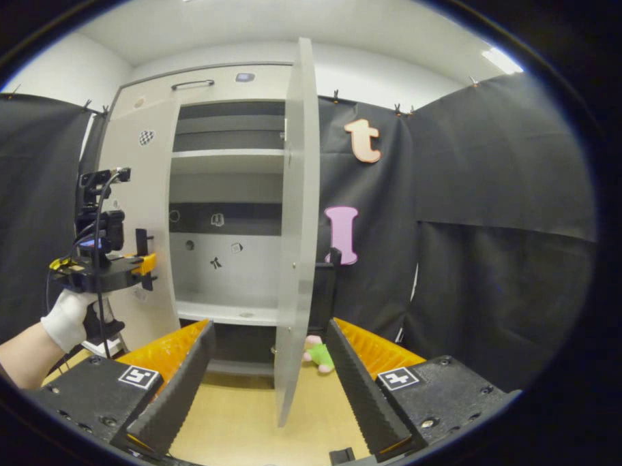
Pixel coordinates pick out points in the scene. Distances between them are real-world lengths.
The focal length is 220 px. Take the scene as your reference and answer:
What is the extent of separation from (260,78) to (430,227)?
1190mm

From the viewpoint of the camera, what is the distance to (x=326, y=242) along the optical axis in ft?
3.884

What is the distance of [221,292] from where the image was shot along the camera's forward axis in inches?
32.94

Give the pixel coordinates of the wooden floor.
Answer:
(241, 418)

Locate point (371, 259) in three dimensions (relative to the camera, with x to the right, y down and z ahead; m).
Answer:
(0.365, 0.178, 1.265)

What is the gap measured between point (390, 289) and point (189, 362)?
1.403 metres

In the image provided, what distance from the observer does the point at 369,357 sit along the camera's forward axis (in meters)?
0.098

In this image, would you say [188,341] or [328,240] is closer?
[188,341]

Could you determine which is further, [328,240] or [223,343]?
[328,240]

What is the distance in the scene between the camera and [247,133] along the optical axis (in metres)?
0.705

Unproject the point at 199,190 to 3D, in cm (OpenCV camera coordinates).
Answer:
(-43.0, -19.6, 76.0)

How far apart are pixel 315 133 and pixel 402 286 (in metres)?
1.366

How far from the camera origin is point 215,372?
21.50 inches

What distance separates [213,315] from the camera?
55.5 cm

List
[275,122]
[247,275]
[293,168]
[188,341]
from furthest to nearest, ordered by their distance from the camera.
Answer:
1. [247,275]
2. [275,122]
3. [293,168]
4. [188,341]

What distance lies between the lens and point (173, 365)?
72 mm

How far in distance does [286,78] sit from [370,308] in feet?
4.617

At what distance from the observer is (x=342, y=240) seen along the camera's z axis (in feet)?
3.942
